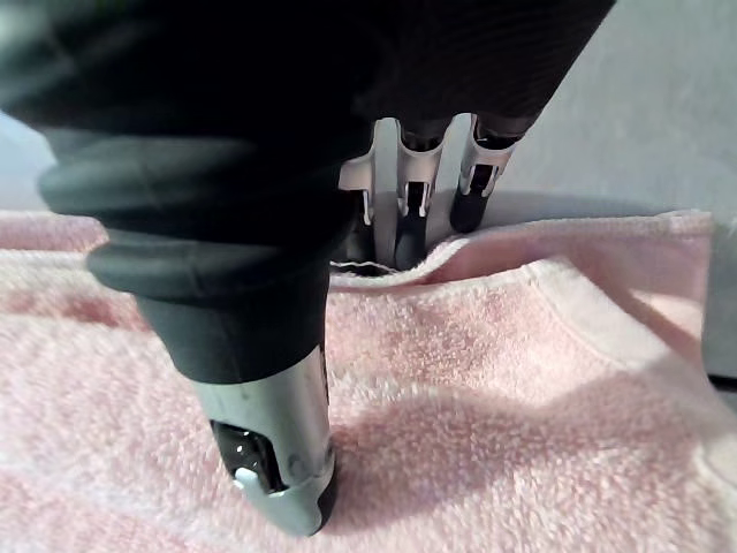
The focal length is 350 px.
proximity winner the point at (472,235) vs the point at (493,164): the point at (493,164)
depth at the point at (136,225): 5.0cm
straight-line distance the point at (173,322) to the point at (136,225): 1.6cm
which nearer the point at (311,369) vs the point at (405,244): the point at (311,369)
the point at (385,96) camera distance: 6.2cm
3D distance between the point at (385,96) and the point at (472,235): 9.5cm
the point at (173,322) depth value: 5.7cm
